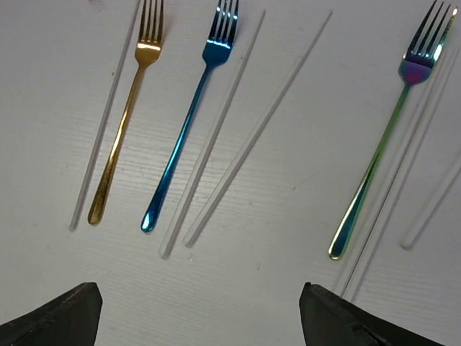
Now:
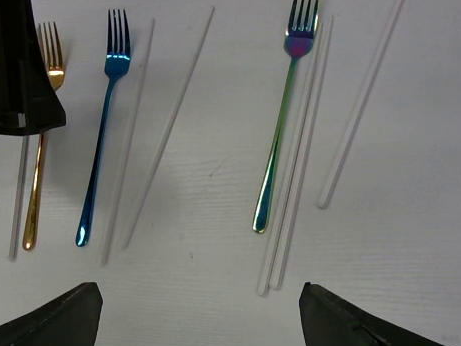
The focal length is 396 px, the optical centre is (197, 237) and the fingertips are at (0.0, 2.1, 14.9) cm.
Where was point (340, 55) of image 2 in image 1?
[458, 91]
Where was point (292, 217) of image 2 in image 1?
[372, 250]
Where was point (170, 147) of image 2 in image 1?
[257, 150]
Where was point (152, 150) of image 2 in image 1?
[238, 149]
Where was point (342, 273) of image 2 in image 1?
[413, 320]
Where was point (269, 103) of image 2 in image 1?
[371, 126]
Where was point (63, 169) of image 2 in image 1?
[141, 148]
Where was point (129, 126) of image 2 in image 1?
[218, 119]
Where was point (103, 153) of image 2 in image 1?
[186, 141]
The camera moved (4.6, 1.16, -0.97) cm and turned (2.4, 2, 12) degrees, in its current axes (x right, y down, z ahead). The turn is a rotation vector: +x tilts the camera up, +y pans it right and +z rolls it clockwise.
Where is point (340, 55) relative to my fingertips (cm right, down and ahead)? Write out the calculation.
Match in image 1: (458, 91)
Lens distortion: small
With the camera's turn undone = (458, 91) rotated by (-2.4, -2, -12) degrees = (402, 65)
Disparity in x = 402 - 340 = 62 px
Pixels from centre = 402 - 197 = 205 px
Depth = (focal length * move right - pixels from centre * move ahead) / disparity = (396 * 4.6 - 205 * (-0.97)) / 62 = (1821.6 - (-198.85)) / 62 = 2020.45 / 62 = 32.6 cm
Right of the camera: about 11.9 cm
Down from the camera: about -15.2 cm
From the fingertips = (right, down, depth) - fingertips = (11.9, -15.2, 32.6) - (0.0, 2.1, 14.9) = (11.9, -17.3, 17.7) cm
Would closing now pinch that exact spot? no
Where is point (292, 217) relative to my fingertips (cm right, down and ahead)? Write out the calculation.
Match in image 1: (372, 250)
Lens distortion: small
With the camera's turn undone = (372, 250) rotated by (-2.4, -2, -12) degrees = (356, 231)
Disparity in x = 356 - 292 = 64 px
Pixels from centre = 356 - 197 = 159 px
Depth = (focal length * move right - pixels from centre * move ahead) / disparity = (396 * 4.6 - 159 * (-0.97)) / 64 = (1821.6 - (-154.23)) / 64 = 1975.83 / 64 = 30.9 cm
Right of the camera = (x - centre x) * depth / focal length = (292 - 197) * 30.9 / 396 = 7.4 cm
Down from the camera = (y - centre y) * depth / focal length = (217 - 237) * 30.9 / 396 = -1.6 cm
From the fingertips = (right, down, depth) - fingertips = (7.4, -1.6, 30.9) - (0.0, 2.1, 14.9) = (7.4, -3.7, 16.0) cm
Would closing now pinch that exact spot? no
